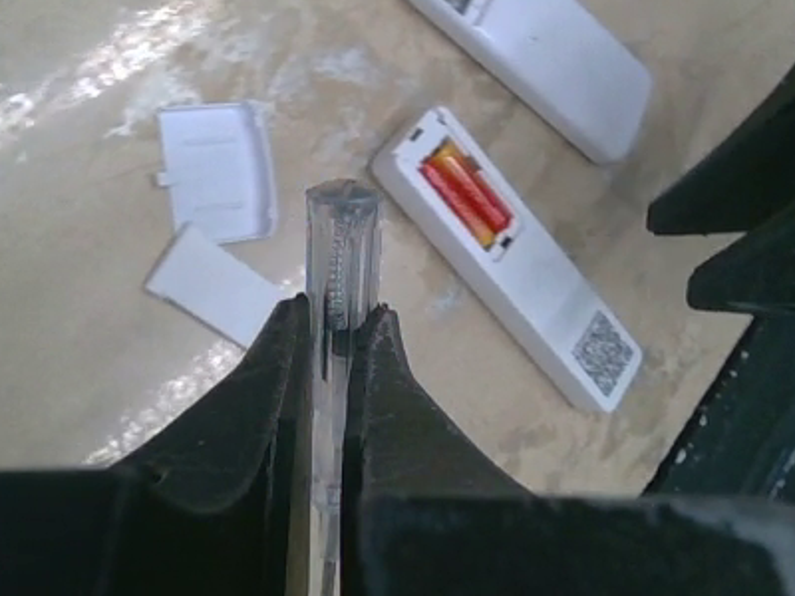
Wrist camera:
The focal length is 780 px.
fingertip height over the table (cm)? 12.5
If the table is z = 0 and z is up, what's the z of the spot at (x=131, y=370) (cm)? 0.0
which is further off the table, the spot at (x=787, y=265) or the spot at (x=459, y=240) spot at (x=787, y=265)
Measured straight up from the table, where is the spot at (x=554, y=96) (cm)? 1.6
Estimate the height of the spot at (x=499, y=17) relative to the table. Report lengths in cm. 1.6
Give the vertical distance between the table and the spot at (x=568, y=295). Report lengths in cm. 1.8
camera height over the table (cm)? 25.9
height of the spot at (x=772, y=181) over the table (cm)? 8.4
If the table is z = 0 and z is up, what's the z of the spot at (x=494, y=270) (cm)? 1.8
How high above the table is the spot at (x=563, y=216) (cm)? 0.0
